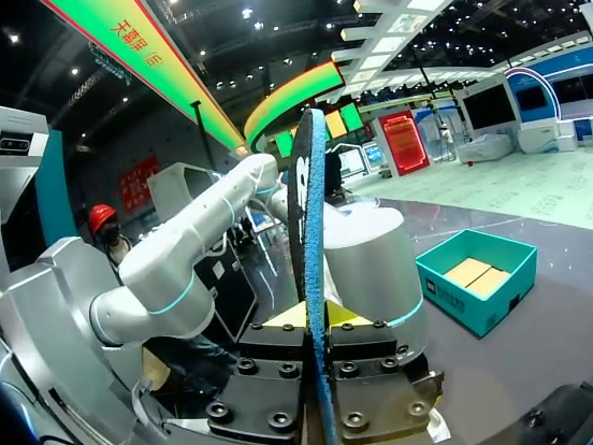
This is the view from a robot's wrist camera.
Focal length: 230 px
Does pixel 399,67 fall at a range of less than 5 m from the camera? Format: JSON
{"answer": false}
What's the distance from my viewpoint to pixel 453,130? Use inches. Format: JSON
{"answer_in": 278.1}
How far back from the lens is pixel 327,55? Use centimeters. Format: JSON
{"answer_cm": 676.5}
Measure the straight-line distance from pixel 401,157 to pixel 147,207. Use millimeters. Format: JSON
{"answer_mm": 9334}
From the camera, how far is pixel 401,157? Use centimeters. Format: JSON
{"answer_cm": 753.8}
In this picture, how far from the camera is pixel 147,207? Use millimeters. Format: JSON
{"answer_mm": 6782}
